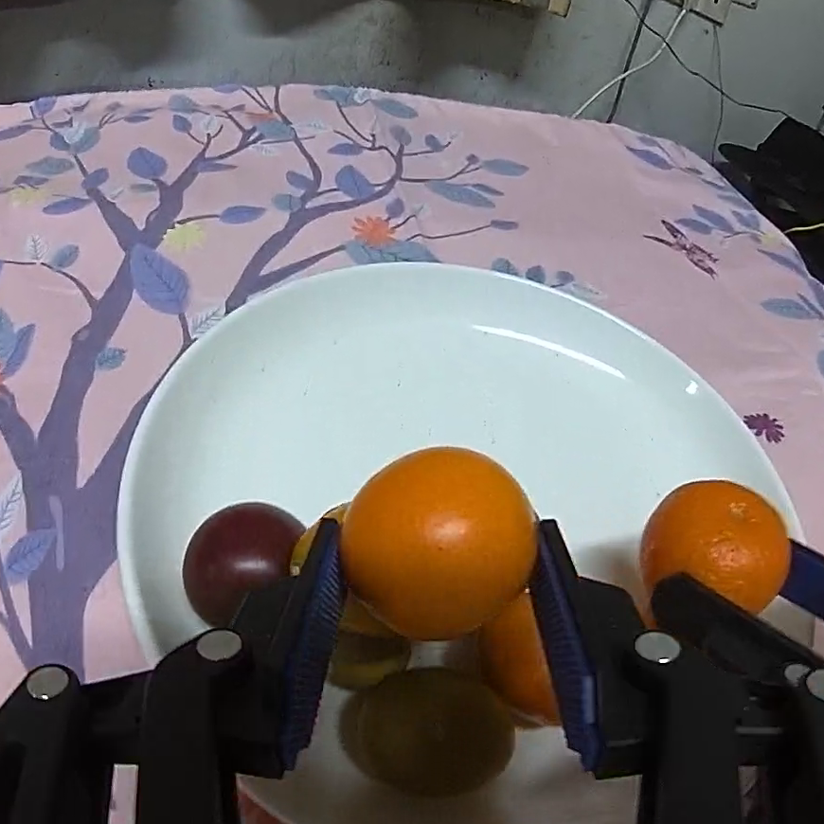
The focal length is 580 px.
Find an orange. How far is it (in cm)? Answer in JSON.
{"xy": [436, 542], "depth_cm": 9.9}
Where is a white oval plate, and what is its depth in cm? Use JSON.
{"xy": [341, 371], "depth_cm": 24.2}
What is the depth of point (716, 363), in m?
0.33
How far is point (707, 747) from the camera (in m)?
0.06
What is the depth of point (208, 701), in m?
0.07
